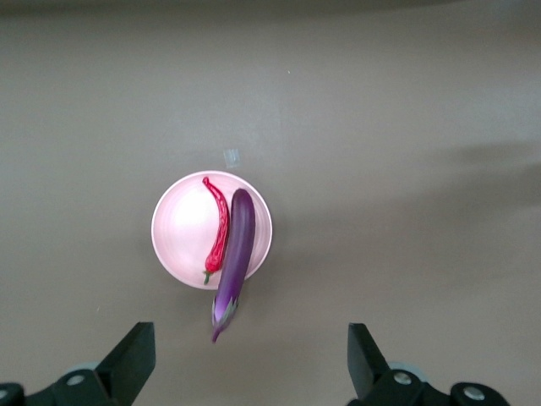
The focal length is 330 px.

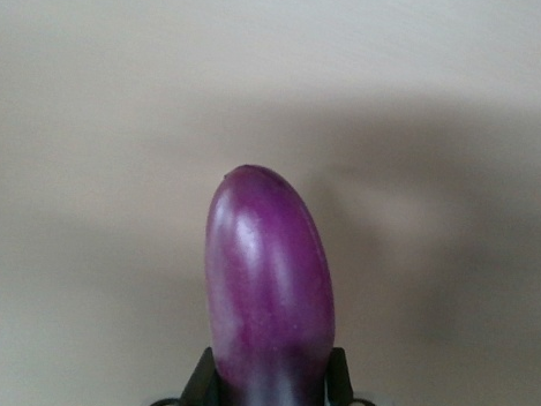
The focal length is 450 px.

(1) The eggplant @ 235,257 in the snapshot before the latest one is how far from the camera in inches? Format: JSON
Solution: {"result_in": 20.3}
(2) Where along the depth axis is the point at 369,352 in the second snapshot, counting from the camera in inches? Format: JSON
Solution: {"result_in": 8.5}
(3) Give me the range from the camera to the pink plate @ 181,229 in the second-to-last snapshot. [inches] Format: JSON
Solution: {"result_in": 21.9}
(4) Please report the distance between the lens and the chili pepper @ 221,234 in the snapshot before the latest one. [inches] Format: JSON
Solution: {"result_in": 21.5}
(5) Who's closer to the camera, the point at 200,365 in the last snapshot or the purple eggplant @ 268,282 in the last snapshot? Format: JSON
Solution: {"result": "purple eggplant @ 268,282 in the last snapshot"}
